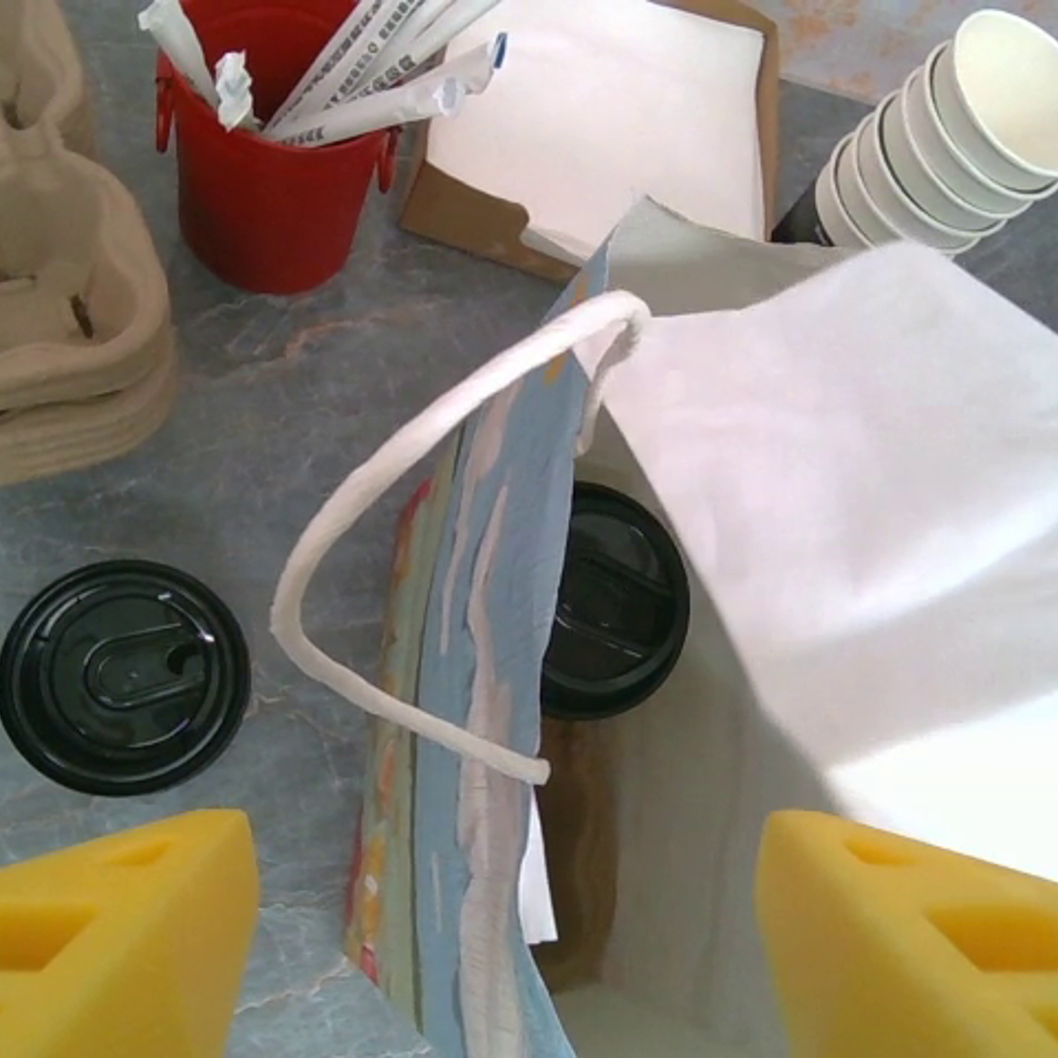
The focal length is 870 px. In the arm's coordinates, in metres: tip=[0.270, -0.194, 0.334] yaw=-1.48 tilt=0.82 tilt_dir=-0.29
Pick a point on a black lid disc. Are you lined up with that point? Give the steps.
Black lid disc: at (124, 662)
Spot straight below the gripper: (246, 813)
Gap right in the picture ≈ -0.055 m
Gap up in the picture ≈ 0.058 m
Picture right, in the arm's axes = (cos(yaw), sin(yaw)) = (cos(-1.48), sin(-1.48)) = (0.091, -0.996)
Picture up, in the arm's axes = (-sin(yaw), cos(yaw)) = (0.996, 0.091)
Move = gap right × picture right + gap up × picture up = -0.055 × (0.091, -0.996) + 0.058 × (0.996, 0.091) = (0.053, 0.060) m
New position = tip + move = (0.270, -0.194) + (0.053, 0.060) = (0.323, -0.134) m
Length of the move = √(0.053² + 0.060²) = 0.080 m
Lined up (within 0.02 m)? 0.080 ≥ 0.02, so no
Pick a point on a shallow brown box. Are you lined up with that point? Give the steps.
Shallow brown box: at (444, 210)
Spot straight below the gripper: (246, 813)
Gap right in the picture ≈ 0.078 m
Gap up in the picture ≈ 0.310 m
Picture right, in the arm's axes = (cos(yaw), sin(yaw)) = (cos(-1.48), sin(-1.48)) = (0.091, -0.996)
Picture up, in the arm's axes = (-sin(yaw), cos(yaw)) = (0.996, 0.091)
Move = gap right × picture right + gap up × picture up = 0.078 × (0.091, -0.996) + 0.310 × (0.996, 0.091) = (0.316, -0.049) m
New position = tip + move = (0.270, -0.194) + (0.316, -0.049) = (0.586, -0.243) m
Length of the move = √(0.316² + (-0.049)²) = 0.320 m
Lined up (within 0.02 m)? 0.320 ≥ 0.02, so no
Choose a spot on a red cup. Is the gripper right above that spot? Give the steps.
Red cup: at (267, 210)
Spot straight below the gripper: (246, 813)
Gap right in the picture ≈ -0.015 m (as if seen from straight overhead; perspective puts the point's pixel right of the landing spot)
Gap up in the picture ≈ 0.260 m
Picture right, in the arm's axes = (cos(yaw), sin(yaw)) = (cos(-1.48), sin(-1.48)) = (0.091, -0.996)
Picture up, in the arm's axes = (-sin(yaw), cos(yaw)) = (0.996, 0.091)
Move = gap right × picture right + gap up × picture up = -0.015 × (0.091, -0.996) + 0.260 × (0.996, 0.091) = (0.258, 0.039) m
New position = tip + move = (0.270, -0.194) + (0.258, 0.039) = (0.528, -0.155) m
Length of the move = √(0.258² + 0.039²) = 0.261 m
Lined up (within 0.02 m)? 0.261 ≥ 0.02, so no
